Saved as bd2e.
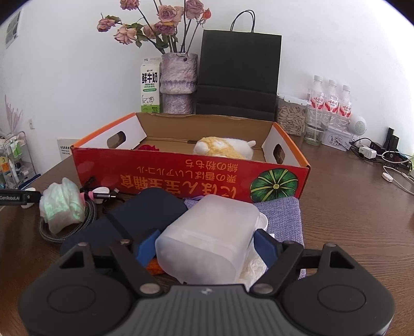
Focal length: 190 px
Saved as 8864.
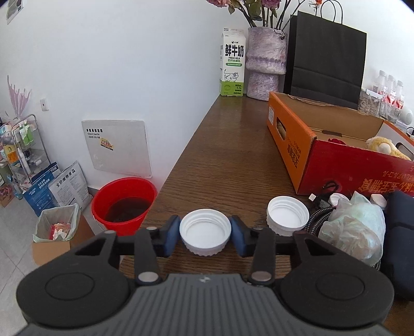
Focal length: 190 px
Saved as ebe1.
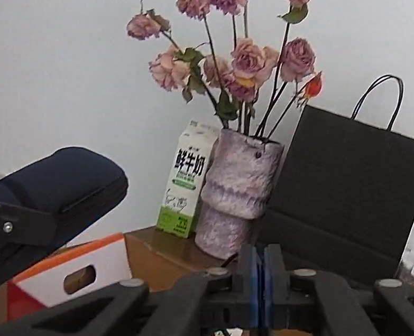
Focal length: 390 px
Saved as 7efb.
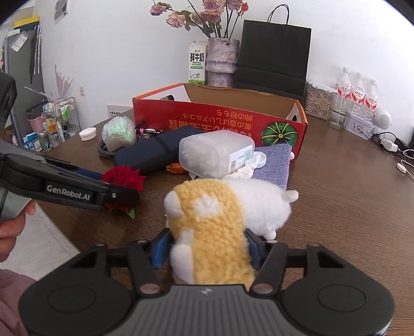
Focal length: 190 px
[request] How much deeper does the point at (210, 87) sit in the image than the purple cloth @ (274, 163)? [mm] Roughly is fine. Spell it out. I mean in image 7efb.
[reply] two hundred twenty-five millimetres
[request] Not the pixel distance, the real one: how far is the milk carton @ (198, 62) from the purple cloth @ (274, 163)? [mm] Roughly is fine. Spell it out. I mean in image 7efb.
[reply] six hundred fifty-seven millimetres
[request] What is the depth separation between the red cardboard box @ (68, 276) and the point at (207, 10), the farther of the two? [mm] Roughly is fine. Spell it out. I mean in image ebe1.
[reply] two hundred sixty-three millimetres
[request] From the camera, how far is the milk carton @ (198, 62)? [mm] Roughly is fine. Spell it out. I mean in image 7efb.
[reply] six hundred eighty-eight millimetres
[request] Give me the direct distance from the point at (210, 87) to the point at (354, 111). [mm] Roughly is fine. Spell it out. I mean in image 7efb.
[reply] five hundred fifty-nine millimetres
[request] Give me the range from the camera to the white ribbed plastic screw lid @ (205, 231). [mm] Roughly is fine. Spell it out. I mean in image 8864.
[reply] one hundred forty millimetres
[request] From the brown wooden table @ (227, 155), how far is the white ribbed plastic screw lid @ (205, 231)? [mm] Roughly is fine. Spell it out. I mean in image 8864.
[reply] one hundred sixty millimetres
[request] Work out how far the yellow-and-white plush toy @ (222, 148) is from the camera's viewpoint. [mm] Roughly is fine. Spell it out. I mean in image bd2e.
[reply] two hundred eighty millimetres
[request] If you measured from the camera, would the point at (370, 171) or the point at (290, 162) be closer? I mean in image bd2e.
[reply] the point at (290, 162)
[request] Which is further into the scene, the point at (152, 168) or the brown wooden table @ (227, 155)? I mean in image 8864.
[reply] the point at (152, 168)
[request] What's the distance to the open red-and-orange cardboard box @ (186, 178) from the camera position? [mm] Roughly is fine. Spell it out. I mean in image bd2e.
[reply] two hundred thirty-eight millimetres
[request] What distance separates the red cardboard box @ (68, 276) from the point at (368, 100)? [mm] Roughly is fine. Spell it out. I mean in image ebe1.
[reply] six hundred ten millimetres
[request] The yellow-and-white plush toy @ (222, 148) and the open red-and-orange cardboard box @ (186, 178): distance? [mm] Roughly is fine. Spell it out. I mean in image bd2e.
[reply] seventy-eight millimetres
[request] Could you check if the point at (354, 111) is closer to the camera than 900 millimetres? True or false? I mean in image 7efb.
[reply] true
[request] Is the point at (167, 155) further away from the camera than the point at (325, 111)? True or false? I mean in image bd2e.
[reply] false
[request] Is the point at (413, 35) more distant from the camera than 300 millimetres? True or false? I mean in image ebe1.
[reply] true
